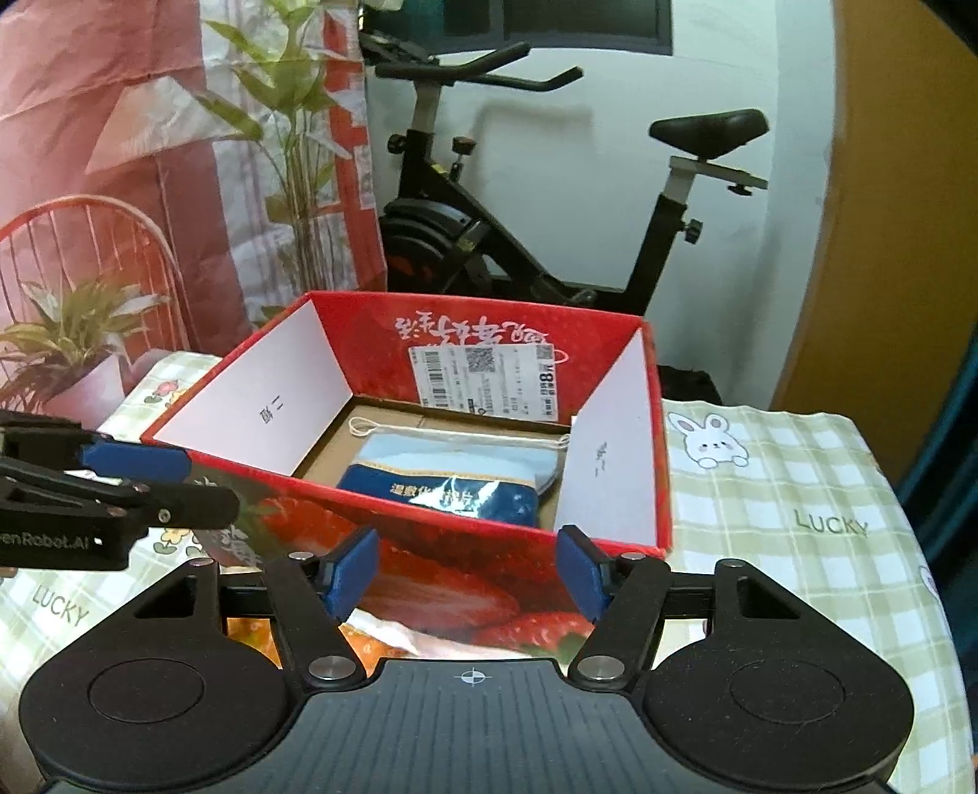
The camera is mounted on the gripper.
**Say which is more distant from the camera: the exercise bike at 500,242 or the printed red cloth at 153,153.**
I'd go with the exercise bike.

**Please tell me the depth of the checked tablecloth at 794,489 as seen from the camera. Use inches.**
13.6 in, roughly.

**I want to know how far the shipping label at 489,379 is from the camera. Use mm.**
About 400 mm from the camera.

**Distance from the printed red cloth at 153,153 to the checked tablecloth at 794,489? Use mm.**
Roughly 889 mm in a straight line.

